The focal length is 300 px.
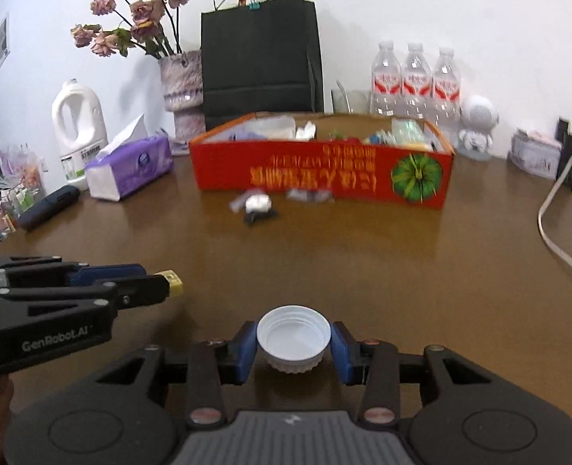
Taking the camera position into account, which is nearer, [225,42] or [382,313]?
[382,313]

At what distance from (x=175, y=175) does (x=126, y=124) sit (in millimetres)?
627

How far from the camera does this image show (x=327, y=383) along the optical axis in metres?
0.149

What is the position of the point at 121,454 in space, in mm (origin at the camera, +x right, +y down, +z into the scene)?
(-31, 39, 36)

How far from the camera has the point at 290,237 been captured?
0.281m

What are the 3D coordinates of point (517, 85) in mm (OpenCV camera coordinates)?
(492, -335, 431)

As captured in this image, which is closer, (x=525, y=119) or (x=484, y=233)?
(x=484, y=233)

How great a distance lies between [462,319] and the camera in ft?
0.574

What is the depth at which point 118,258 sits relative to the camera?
0.907 feet

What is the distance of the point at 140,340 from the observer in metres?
0.183

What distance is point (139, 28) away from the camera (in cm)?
47.3

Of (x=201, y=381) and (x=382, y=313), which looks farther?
(x=382, y=313)

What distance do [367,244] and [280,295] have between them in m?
0.097

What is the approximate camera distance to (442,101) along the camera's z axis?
49.0cm

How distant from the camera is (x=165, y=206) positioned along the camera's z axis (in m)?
0.374

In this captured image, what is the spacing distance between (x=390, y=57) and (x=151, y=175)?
51.4cm

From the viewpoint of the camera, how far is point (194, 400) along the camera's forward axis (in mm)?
58

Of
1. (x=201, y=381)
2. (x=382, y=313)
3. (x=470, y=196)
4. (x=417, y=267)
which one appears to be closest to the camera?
(x=201, y=381)

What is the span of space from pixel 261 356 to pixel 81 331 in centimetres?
10.6

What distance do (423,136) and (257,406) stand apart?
44.0 centimetres

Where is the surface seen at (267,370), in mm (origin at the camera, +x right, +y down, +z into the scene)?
(-12, 81, 161)

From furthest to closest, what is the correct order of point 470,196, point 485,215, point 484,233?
point 470,196 → point 485,215 → point 484,233

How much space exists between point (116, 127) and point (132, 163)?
68.4 cm
